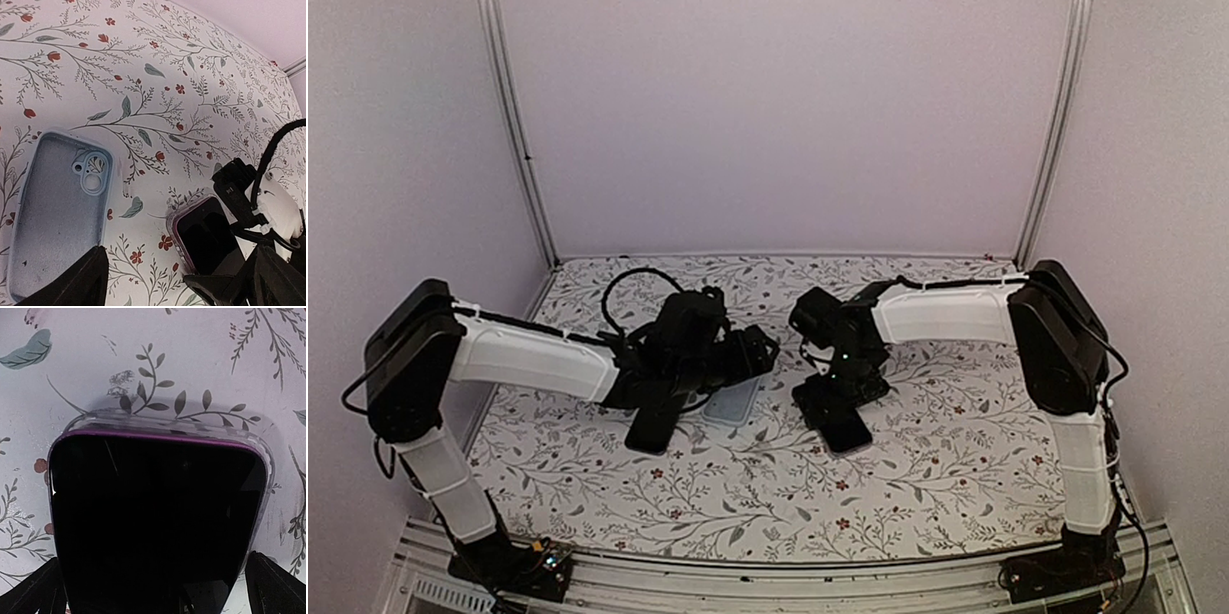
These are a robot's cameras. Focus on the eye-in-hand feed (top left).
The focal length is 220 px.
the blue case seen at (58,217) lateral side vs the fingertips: left
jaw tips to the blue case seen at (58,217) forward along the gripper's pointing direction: 5 centimeters
